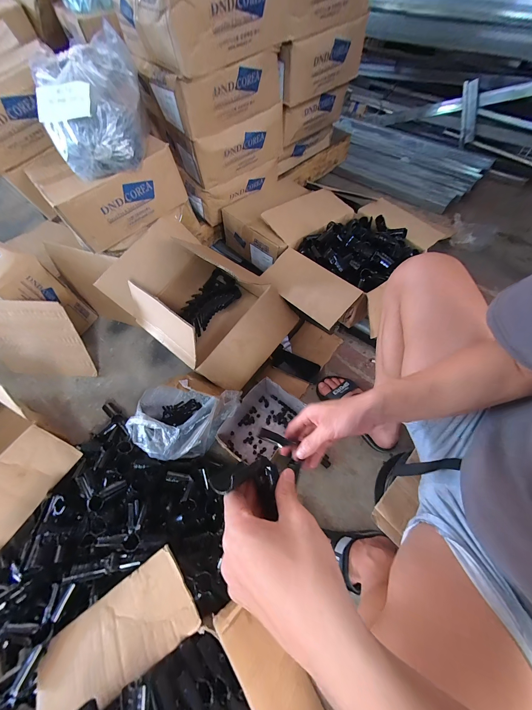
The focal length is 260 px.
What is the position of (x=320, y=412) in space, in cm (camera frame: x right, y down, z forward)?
(8.3, 8.8, 39.1)

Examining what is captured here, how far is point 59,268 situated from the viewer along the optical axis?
2.810 feet

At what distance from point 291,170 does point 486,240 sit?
2.758 feet

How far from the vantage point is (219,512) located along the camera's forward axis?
22.37 inches

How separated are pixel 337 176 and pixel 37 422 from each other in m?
1.648

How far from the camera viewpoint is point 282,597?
0.562 ft

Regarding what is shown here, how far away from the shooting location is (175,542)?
53.2cm

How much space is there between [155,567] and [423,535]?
478mm

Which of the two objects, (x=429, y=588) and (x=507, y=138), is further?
(x=507, y=138)

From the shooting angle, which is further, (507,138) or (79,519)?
(507,138)

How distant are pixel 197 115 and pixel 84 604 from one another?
1.125 m

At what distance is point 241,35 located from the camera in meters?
0.632

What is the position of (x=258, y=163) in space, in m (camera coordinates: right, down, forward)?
(-0.025, -0.639, 0.862)

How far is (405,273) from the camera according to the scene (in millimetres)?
454

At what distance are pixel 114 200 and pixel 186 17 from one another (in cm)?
40.2

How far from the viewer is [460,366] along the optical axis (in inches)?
14.26

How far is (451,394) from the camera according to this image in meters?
0.361

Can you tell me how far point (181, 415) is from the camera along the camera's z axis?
28.92 inches

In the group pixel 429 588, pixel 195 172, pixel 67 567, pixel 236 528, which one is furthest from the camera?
pixel 195 172

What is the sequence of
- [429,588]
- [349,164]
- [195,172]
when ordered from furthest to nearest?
[349,164] > [195,172] > [429,588]

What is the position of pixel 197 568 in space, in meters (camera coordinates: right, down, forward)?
(-0.134, 0.416, 0.502)

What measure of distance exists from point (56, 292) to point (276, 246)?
68.9 cm

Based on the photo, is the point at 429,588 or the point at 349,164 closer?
the point at 429,588
